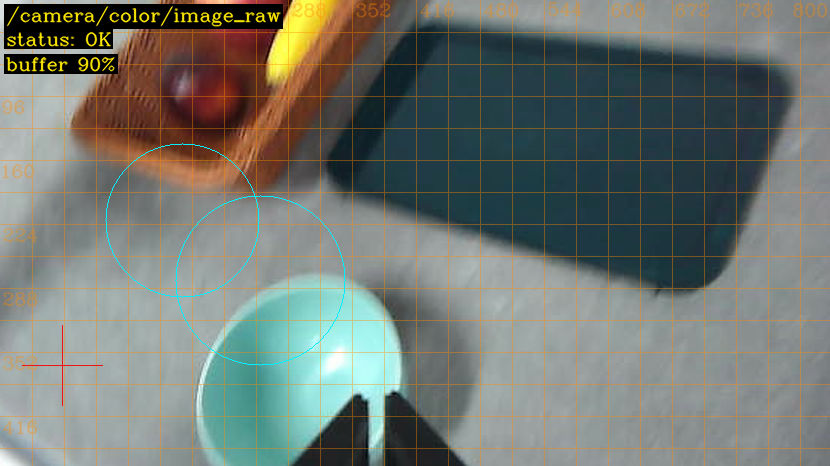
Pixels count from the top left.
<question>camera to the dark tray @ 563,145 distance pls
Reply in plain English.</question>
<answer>The camera is separated from the dark tray @ 563,145 by 16.8 in.</answer>
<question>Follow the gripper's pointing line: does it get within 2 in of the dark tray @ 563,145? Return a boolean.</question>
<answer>false</answer>
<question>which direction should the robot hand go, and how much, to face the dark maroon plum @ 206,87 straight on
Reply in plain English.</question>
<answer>Aligning the claw with the dark maroon plum @ 206,87 in the end effector's frame takes 4.9 in left and 0.2 in up.</answer>
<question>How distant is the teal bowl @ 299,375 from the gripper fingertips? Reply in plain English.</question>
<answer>Measured from the fingertips, the teal bowl @ 299,375 is 11.8 in away.</answer>
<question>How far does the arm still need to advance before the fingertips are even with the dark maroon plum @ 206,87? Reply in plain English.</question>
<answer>The remaining forward travel before the fingers are even with the dark maroon plum @ 206,87 is 16.4 in.</answer>
